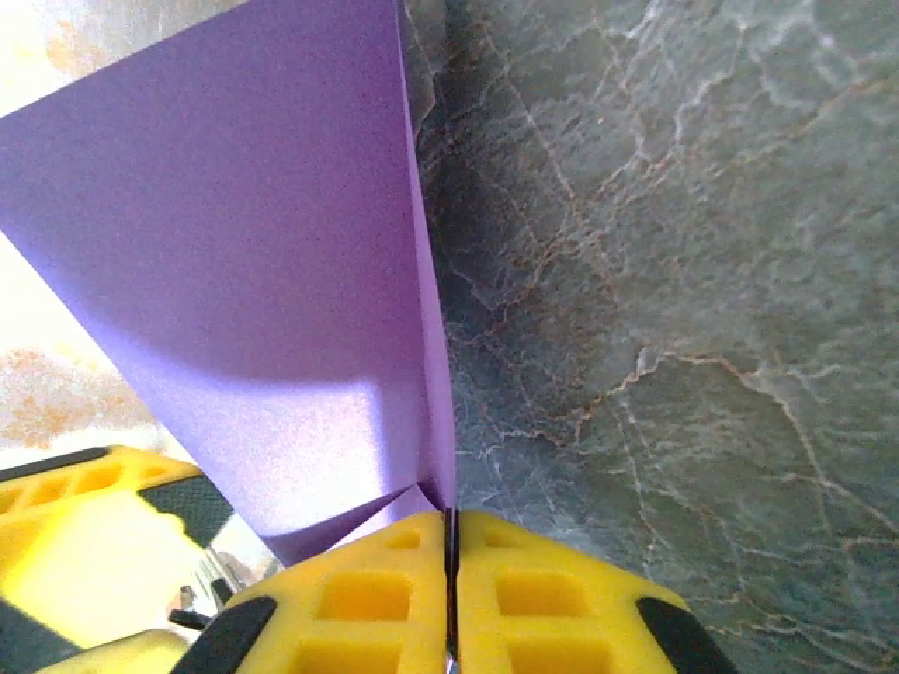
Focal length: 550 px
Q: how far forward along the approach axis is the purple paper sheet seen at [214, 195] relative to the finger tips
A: Approximately 0.027 m.
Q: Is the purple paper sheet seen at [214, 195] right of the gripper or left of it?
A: Left.
